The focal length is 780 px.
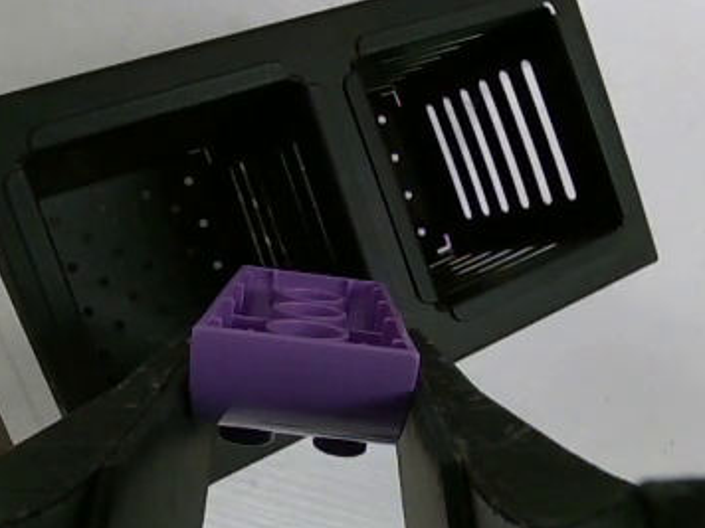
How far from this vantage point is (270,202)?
10.32 inches

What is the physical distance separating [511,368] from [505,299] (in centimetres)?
16.4

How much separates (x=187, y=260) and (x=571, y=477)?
0.243 metres

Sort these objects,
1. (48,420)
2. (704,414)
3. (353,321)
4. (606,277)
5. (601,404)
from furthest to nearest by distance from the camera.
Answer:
(704,414), (601,404), (606,277), (48,420), (353,321)

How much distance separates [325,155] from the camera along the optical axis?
211mm

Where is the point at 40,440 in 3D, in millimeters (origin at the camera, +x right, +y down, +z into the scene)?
(-37, 21, 91)

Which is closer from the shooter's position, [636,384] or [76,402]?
[76,402]

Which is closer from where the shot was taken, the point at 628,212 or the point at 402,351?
the point at 402,351

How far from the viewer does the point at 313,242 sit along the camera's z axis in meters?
0.239

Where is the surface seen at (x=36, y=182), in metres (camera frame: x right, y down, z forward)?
(-0.077, -0.020, 0.185)

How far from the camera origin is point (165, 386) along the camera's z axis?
110 millimetres

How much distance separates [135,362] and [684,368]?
0.999 ft

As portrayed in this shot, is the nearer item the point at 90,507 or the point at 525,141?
the point at 90,507

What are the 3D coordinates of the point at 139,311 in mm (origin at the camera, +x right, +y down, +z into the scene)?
(-82, 18, 295)

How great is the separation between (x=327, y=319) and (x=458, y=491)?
0.066 meters

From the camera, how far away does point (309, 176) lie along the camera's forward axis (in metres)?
0.225

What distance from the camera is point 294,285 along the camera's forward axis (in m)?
0.160

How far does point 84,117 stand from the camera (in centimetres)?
18.5

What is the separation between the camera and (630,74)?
0.433 m

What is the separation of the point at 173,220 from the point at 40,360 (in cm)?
12.8

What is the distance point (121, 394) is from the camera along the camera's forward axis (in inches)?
4.21

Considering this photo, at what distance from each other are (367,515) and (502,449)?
281mm

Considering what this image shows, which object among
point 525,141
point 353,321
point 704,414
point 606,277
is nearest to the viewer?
point 353,321
